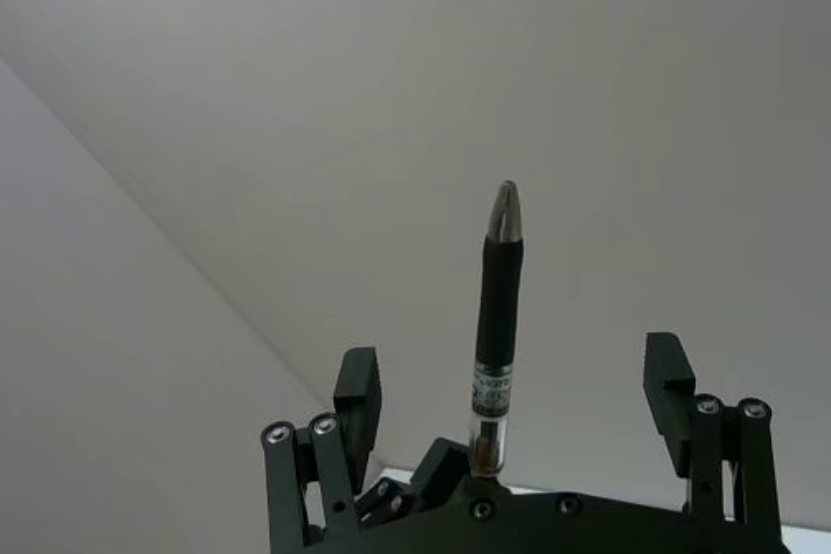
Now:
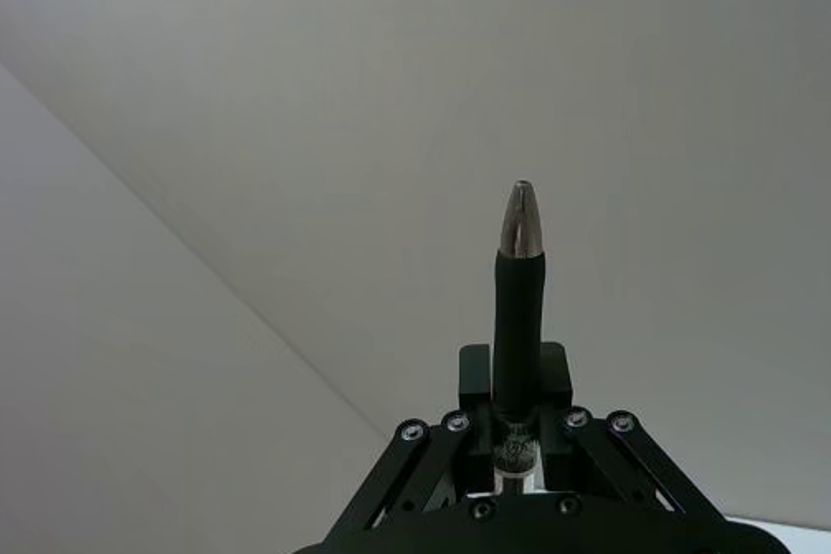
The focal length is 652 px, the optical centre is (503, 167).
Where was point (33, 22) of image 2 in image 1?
[42, 19]
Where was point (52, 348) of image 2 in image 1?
[41, 329]
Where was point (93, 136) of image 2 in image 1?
[89, 129]
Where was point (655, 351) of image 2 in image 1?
[609, 348]
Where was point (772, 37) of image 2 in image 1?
[714, 77]
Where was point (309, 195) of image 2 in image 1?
[298, 194]
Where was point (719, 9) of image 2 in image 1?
[671, 51]
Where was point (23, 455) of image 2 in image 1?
[9, 430]
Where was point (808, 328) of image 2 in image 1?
[742, 329]
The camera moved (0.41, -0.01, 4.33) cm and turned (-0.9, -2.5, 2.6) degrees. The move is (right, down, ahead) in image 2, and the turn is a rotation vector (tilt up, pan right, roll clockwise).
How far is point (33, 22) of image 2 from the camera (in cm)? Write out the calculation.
Same point in image 1: (42, 19)
Lens distortion: small
Without the rotation = (42, 19) rotated by (0.9, 2.5, -2.6) degrees = (76, 33)
Disparity in x = 76 − 33 = 43 px
Pixels from centre = 76 − 503 = -427 px
Depth = (focal length × move right − pixels from centre × move ahead) / disparity = (652 × 0.41 − (-427) × 4.33) / 43 = (267.32 − (-1848.91)) / 43 = 2116.23 / 43 = 49.2 cm
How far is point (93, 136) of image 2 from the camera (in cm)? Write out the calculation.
Same point in image 1: (89, 129)
Lens distortion: small
Without the rotation = (89, 129) rotated by (0.9, 2.5, -2.6) degrees = (126, 138)
Disparity in x = 126 − 93 = 33 px
Pixels from centre = 126 − 503 = -377 px
Depth = (focal length × move right − pixels from centre × move ahead) / disparity = (652 × 0.41 − (-377) × 4.33) / 33 = (267.32 − (-1632.41)) / 33 = 1899.73 / 33 = 57.6 cm
